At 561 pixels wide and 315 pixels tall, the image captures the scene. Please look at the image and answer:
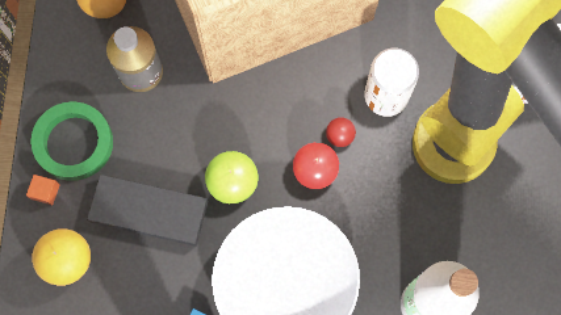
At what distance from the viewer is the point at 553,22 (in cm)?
97.3

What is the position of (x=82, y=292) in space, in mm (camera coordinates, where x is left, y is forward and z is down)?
(272, 1387, 185)

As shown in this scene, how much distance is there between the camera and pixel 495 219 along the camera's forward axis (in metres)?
1.405

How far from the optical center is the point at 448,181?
1.405 meters

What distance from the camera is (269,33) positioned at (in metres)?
1.350

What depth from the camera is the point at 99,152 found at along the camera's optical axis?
1407 mm

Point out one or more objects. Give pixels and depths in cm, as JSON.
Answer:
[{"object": "can", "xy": [390, 82], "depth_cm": 132.6}, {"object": "bottle", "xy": [134, 58], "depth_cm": 134.3}]

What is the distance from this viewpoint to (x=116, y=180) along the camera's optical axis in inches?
54.87

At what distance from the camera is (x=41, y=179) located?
1391mm

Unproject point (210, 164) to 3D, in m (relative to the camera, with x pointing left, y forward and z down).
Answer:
(0.096, 1.372, 0.010)

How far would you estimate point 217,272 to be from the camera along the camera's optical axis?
4.417ft
